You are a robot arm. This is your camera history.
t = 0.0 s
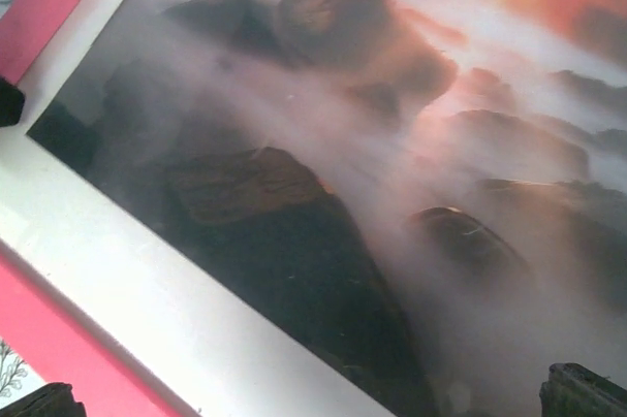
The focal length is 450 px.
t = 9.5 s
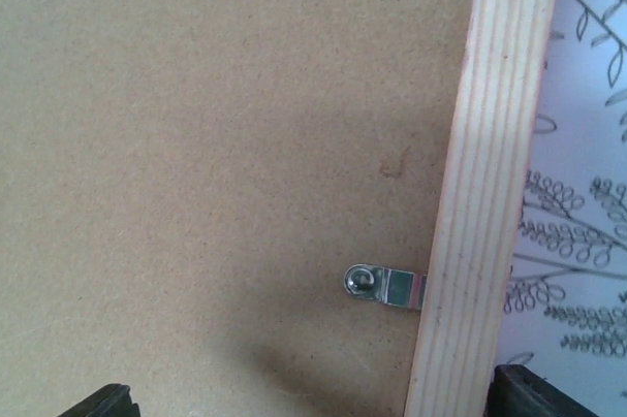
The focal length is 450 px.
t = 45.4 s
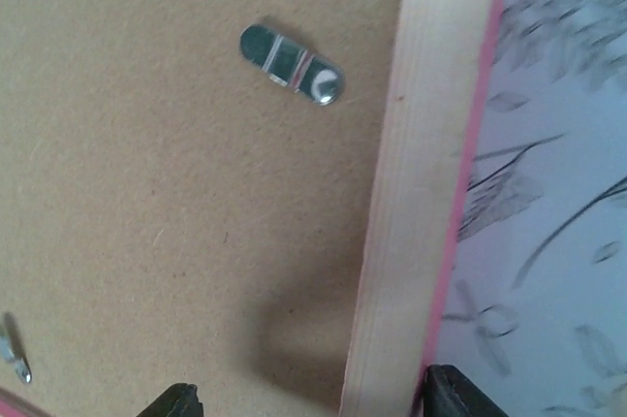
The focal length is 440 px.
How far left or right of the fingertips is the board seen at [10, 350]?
11.3 cm left

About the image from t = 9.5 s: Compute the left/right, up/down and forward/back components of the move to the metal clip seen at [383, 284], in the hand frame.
2.2 cm right, then 1.7 cm up, then 2.4 cm forward

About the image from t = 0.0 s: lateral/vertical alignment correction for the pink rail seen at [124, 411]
6.1 cm left, then 4.8 cm down

